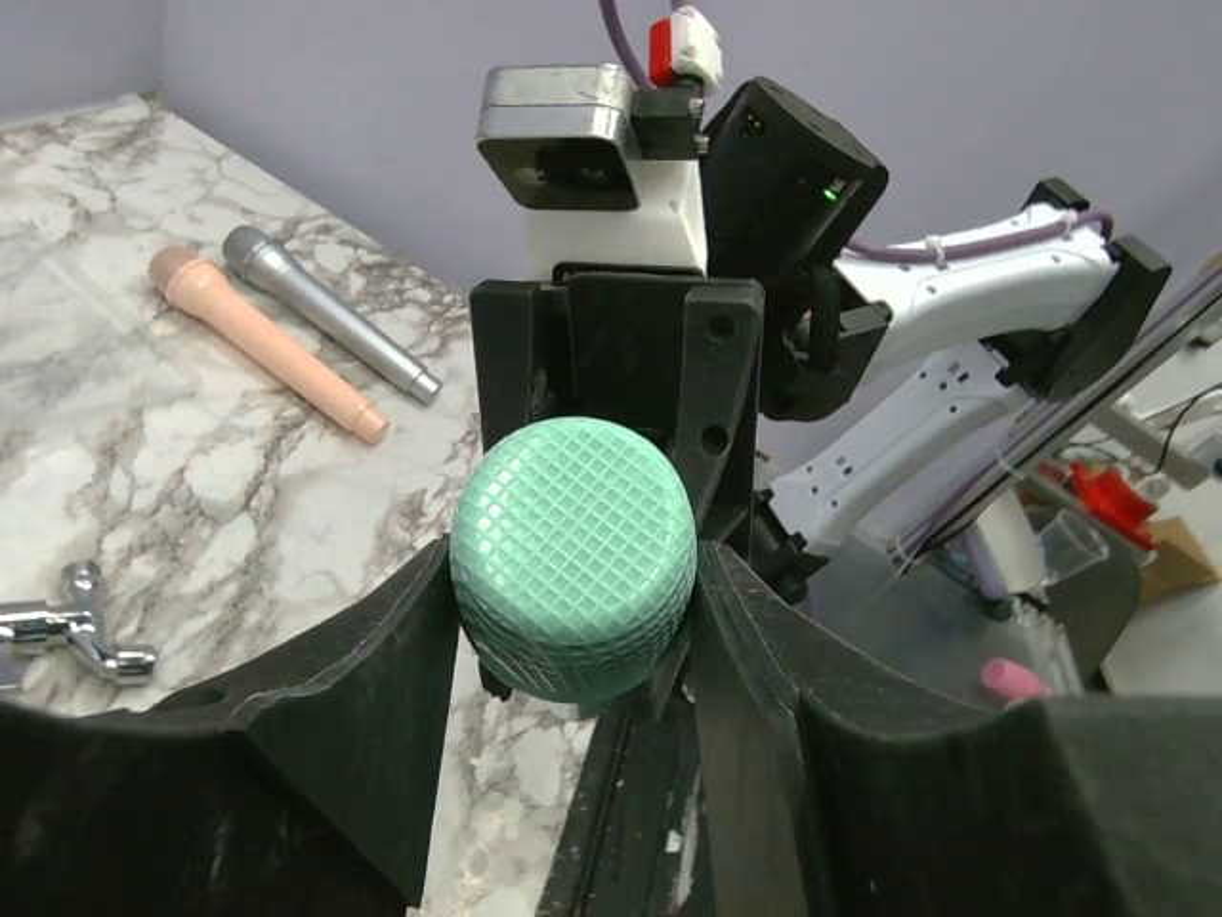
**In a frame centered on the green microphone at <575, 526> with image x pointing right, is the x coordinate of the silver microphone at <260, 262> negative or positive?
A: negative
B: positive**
A: negative

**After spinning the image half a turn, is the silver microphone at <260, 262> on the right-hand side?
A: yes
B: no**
A: yes

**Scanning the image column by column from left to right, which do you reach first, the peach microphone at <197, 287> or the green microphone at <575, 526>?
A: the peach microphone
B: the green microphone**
A: the peach microphone

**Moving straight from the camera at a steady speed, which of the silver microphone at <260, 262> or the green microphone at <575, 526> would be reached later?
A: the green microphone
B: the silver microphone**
B: the silver microphone

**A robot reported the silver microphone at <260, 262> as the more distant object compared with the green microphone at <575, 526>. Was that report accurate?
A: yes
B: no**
A: yes

